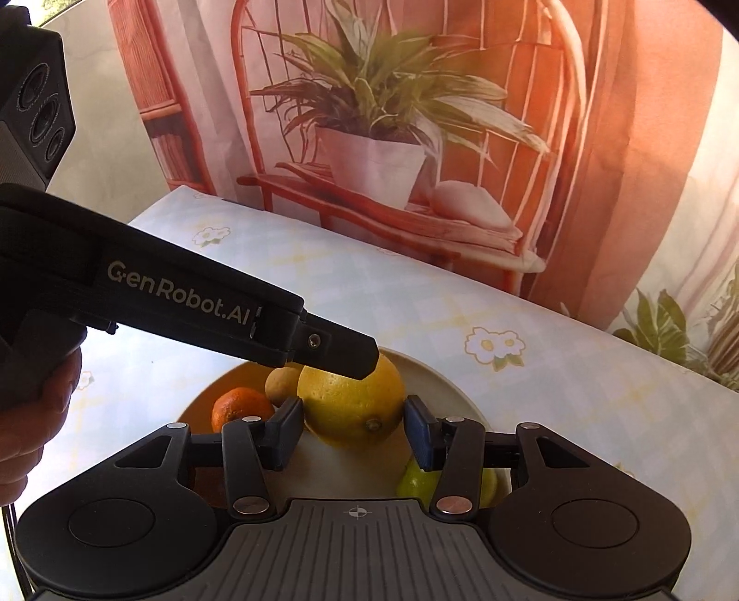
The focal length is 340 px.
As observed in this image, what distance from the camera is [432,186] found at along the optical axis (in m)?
0.332

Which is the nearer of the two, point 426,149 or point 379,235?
point 426,149

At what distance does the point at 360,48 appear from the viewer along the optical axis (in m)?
0.253

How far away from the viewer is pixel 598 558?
1.39 inches

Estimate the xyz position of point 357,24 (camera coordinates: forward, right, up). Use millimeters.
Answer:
(233, 3, 277)

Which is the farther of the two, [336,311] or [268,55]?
[268,55]

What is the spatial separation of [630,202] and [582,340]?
143 mm

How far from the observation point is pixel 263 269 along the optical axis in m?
0.303

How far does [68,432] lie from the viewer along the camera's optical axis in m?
0.209

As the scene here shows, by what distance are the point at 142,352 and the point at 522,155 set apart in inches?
14.72

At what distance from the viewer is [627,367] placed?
0.204m

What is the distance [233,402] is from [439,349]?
0.139m

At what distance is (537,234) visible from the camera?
12.11 inches

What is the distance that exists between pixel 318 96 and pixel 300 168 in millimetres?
118

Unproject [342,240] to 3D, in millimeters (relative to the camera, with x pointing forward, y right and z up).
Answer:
(333, -11, 79)

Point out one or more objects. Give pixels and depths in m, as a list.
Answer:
- bowl (428,387): 0.190 m

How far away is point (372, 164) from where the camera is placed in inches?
13.97

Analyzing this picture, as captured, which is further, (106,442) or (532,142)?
(532,142)
